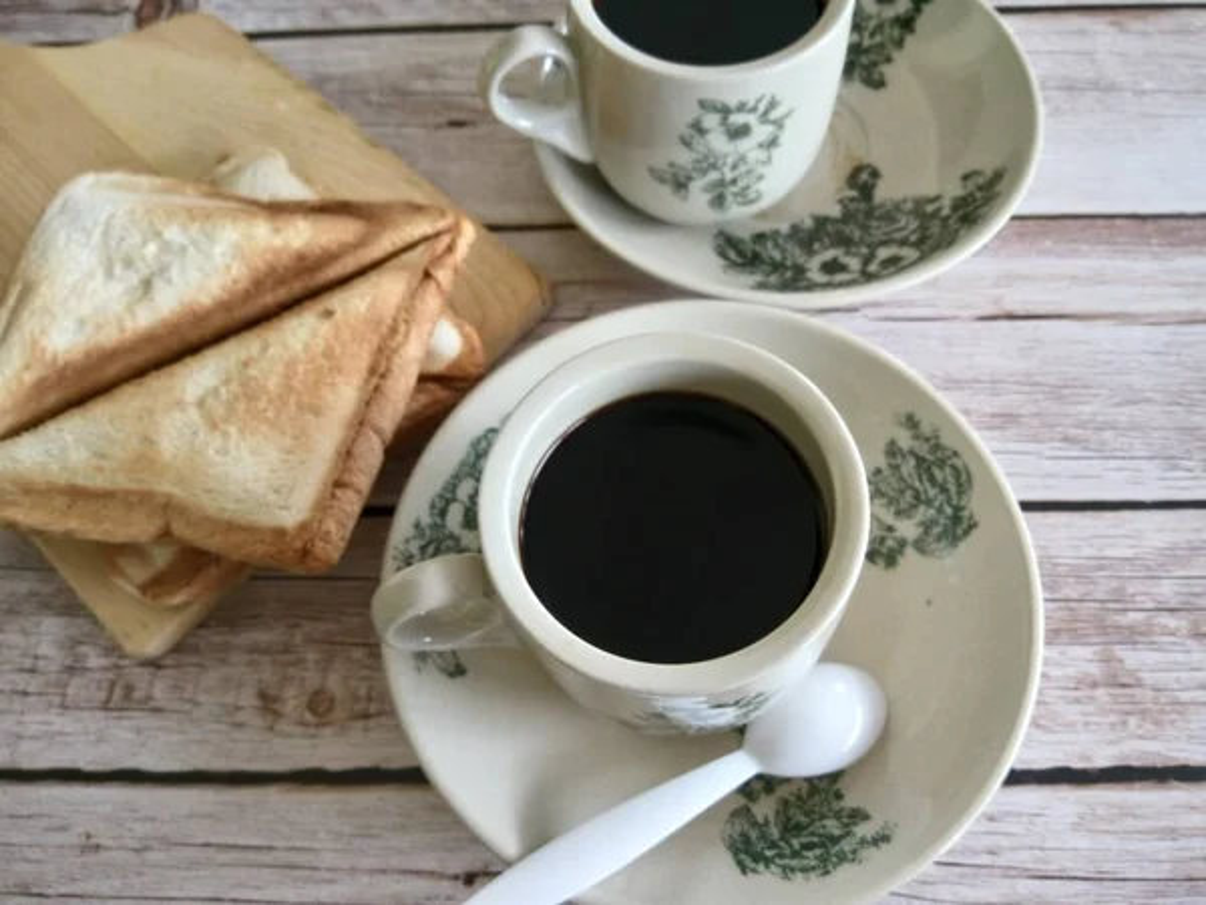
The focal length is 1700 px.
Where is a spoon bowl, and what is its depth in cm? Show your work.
Position in the image: (819, 722)
Edges: (754, 759), (881, 690)
Size in pixels = sqrt((881 - 754)^2 + (759 - 690)^2) = 145 px
Actual size ≈ 3.1 cm
Distance from the camera = focal length * actual size / size in pixels = 1700 * 3.1 / 145 = 36.3 cm
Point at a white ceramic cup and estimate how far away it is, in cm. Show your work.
Position in the image: (601, 668)
Edges: (384, 640), (855, 447)
Size in pixels = sqrt((855 - 384)^2 + (640 - 447)^2) = 509 px
Actual size ≈ 10.4 cm
Distance from the camera = focal length * actual size / size in pixels = 1700 * 10.4 / 509 = 34.7 cm
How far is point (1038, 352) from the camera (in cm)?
44.3
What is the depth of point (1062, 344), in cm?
44.4
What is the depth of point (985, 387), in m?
0.438
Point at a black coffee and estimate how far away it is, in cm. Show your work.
Position in the image: (674, 529)
Edges: (521, 533), (823, 525)
Size in pixels = sqrt((823 - 521)^2 + (533 - 525)^2) = 302 px
Actual size ≈ 6.4 cm
Distance from the camera = focal length * actual size / size in pixels = 1700 * 6.4 / 302 = 36.0 cm
